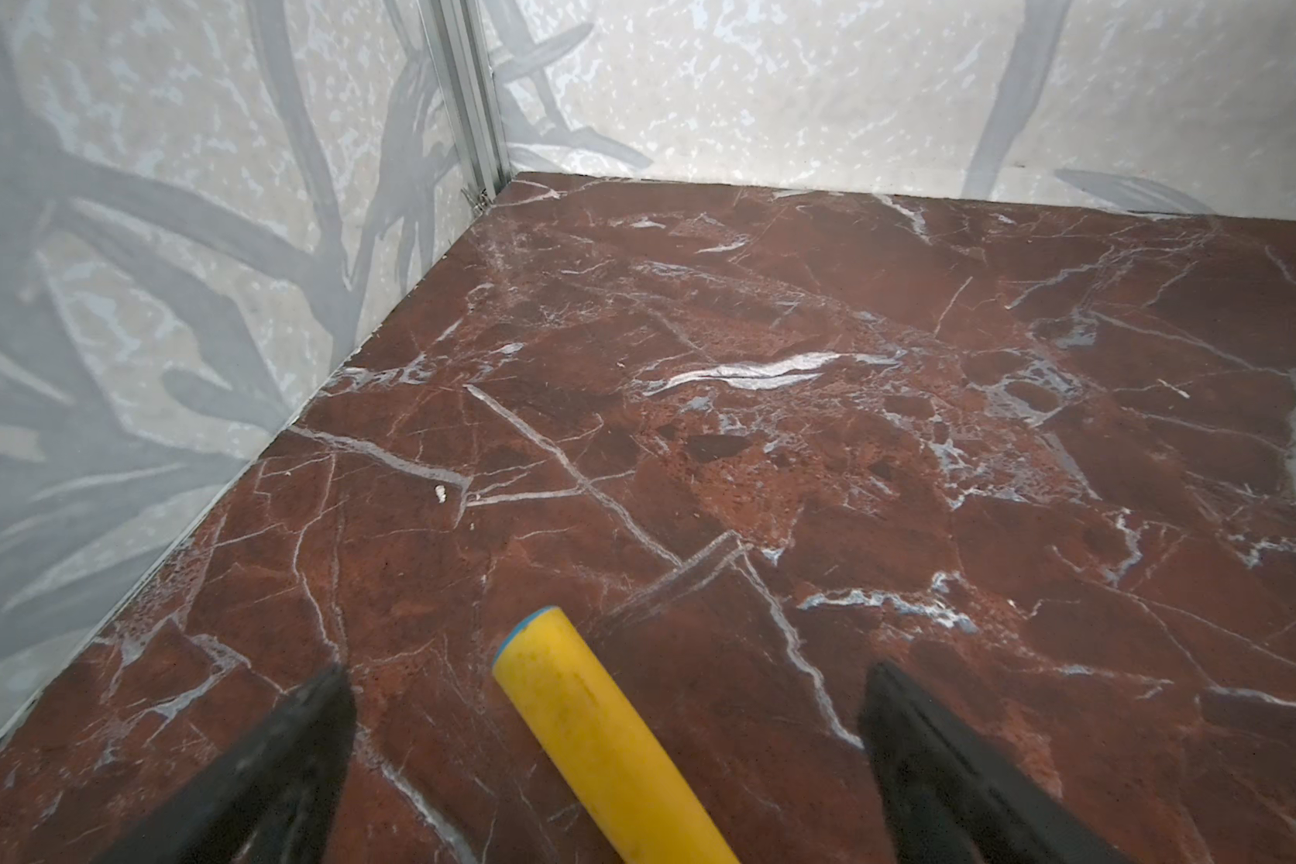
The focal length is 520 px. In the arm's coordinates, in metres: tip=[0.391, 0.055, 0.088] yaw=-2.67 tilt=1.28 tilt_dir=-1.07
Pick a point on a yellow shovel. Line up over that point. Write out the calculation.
Yellow shovel: pixel (596, 746)
Spot straight below the gripper: (623, 781)
Error right in the picture ≈ -0.007 m
Error up in the picture ≈ 0.007 m
Picture right, in the arm's axes = (cos(yaw), sin(yaw)) = (cos(-2.67), sin(-2.67)) = (-0.891, -0.454)
Picture up, in the arm's axes = (-sin(yaw), cos(yaw)) = (0.454, -0.891)
Move = error right · picture right + error up · picture up = -0.007 · (-0.891, -0.454) + 0.007 · (0.454, -0.891) = (0.009, -0.003) m
New position = tip + move = (0.391, 0.055) + (0.009, -0.003) = (0.400, 0.052) m
Distance to move = √(0.009² + (-0.003)²) = 0.009 m
Lined up before the move (within 0.02 m)? 0.009 < 0.02, so yes
